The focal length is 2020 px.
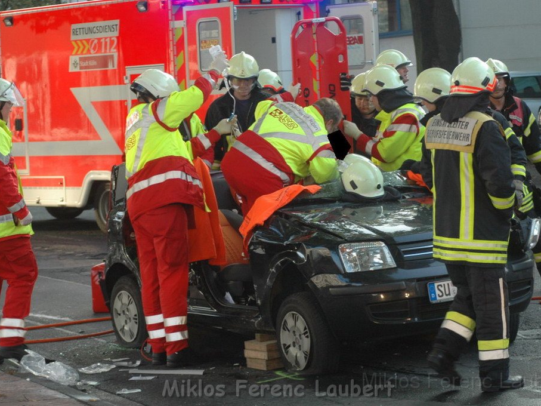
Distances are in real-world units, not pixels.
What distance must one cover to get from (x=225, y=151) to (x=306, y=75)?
3.88m

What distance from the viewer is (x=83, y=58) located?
26634mm

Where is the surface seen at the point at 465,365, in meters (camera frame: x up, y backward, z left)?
(-1.03, -12.84, -1.24)

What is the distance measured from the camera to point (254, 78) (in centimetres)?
1838

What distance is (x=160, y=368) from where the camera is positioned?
45.4 ft

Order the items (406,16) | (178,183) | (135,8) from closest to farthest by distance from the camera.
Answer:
(178,183) → (135,8) → (406,16)

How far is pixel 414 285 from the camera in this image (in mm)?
11872

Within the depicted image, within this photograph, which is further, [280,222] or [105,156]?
[105,156]

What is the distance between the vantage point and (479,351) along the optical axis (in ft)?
37.6

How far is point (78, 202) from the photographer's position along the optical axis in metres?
27.5

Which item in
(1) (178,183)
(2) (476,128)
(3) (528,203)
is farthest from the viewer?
(3) (528,203)

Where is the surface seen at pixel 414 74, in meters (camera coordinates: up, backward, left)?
(3.16, -49.80, -3.54)

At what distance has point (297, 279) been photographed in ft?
41.8

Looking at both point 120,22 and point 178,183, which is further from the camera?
point 120,22

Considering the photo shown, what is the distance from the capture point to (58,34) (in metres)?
27.0

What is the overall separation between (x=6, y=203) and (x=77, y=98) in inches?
512

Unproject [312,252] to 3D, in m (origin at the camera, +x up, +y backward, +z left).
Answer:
(-0.30, -12.12, -0.25)

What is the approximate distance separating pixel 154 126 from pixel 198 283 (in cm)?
114

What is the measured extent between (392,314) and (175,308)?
7.73ft

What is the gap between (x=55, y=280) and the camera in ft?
71.6

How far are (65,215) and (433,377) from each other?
68.8 ft

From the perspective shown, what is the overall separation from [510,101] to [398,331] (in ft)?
17.7

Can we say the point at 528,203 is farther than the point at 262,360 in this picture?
Yes
